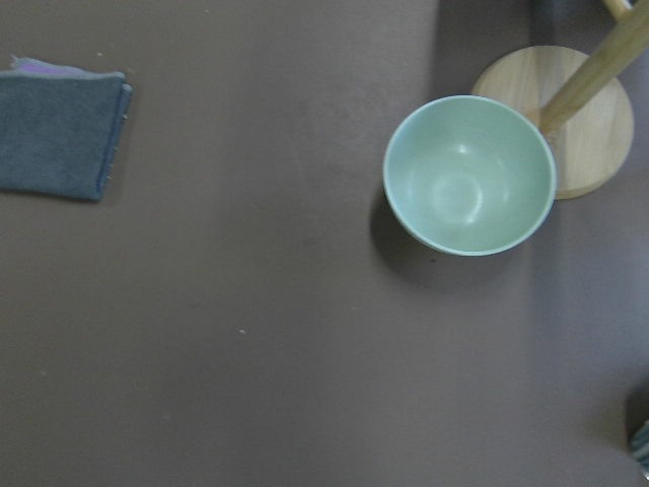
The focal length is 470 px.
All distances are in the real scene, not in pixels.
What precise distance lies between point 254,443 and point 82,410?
14.6cm

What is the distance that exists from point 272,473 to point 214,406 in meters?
0.071

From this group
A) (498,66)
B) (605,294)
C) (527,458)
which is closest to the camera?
(527,458)

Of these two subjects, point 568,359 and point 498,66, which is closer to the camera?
point 568,359

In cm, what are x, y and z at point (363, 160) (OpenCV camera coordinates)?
(3.5, -7.5, 43.4)

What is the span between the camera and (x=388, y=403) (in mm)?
388

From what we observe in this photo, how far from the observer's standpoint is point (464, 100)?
386 mm

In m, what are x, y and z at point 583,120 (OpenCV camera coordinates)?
(0.236, -0.112, 0.429)

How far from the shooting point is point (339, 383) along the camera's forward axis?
0.392m

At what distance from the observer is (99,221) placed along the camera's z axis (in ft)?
1.392

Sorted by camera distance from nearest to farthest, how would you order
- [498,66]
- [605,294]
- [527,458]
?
1. [527,458]
2. [605,294]
3. [498,66]

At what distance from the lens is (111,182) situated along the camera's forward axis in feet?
1.419

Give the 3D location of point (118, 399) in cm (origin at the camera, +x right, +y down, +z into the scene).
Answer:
(-17.3, 13.1, 39.0)

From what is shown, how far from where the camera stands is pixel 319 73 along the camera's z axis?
1.489 ft

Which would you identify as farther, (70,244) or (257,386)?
(70,244)

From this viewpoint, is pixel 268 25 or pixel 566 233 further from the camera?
pixel 268 25

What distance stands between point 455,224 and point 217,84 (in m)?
0.261

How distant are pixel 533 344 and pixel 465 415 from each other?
0.274ft

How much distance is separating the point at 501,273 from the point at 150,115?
35.5 cm

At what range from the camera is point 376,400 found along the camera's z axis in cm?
38.8

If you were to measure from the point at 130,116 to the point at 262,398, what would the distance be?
0.947ft

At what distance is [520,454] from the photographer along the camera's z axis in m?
0.378

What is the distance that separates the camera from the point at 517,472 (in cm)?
37.5
